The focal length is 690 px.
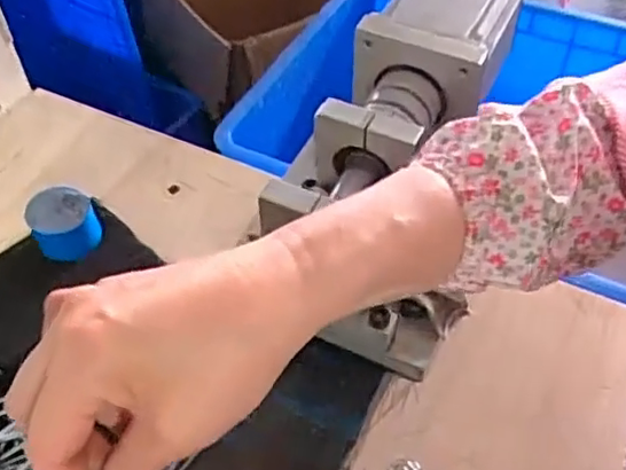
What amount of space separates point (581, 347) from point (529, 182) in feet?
0.856

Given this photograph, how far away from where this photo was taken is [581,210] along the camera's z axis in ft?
0.995

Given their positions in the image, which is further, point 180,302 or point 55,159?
point 55,159

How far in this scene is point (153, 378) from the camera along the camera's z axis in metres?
0.237

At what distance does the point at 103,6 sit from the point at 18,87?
0.643 meters

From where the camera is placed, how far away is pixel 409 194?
0.929 feet

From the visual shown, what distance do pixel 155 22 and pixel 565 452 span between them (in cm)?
155.1

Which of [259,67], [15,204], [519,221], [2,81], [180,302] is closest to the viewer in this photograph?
[180,302]

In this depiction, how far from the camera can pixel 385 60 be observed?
0.435 meters

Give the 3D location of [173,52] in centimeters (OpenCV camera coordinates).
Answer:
(-36.7, -48.2, 181.7)

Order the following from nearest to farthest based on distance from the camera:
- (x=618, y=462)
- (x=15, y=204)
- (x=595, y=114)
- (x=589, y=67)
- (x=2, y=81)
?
(x=595, y=114) → (x=618, y=462) → (x=15, y=204) → (x=2, y=81) → (x=589, y=67)

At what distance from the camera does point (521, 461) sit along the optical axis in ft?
1.486

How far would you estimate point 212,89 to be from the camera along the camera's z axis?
1.853 m

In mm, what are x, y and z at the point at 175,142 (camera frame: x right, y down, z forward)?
(-126, -85, 633)

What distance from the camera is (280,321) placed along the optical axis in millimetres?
252

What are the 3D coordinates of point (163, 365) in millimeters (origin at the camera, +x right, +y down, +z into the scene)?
(-52, 45, 239)

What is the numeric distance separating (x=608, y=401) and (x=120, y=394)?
36.8 cm

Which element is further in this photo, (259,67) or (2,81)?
(259,67)

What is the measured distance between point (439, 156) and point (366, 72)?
0.165 m

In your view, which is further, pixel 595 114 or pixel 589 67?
pixel 589 67

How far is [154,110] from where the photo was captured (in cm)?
140.0

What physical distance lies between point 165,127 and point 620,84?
3.918 feet

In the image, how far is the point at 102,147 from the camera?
2.076 ft
